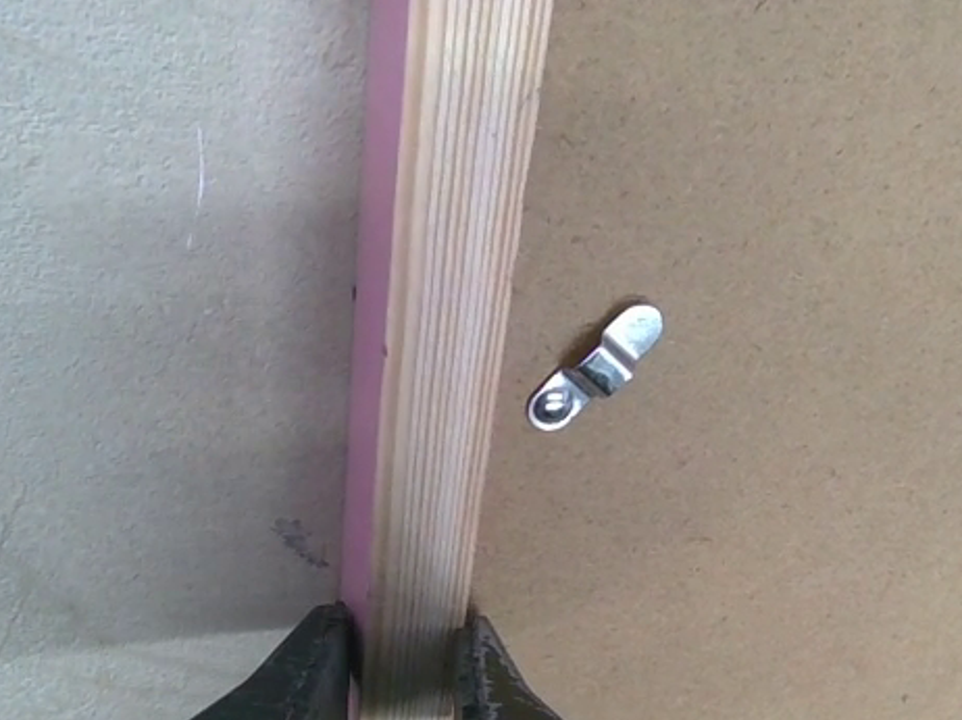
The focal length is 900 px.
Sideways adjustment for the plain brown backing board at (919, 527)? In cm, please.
10.3 cm right.

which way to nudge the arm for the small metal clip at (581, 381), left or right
Right.

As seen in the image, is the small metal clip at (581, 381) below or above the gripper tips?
Above.

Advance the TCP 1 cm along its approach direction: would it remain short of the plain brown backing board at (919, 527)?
Yep.

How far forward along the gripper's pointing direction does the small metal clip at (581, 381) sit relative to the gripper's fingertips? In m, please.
0.023 m.

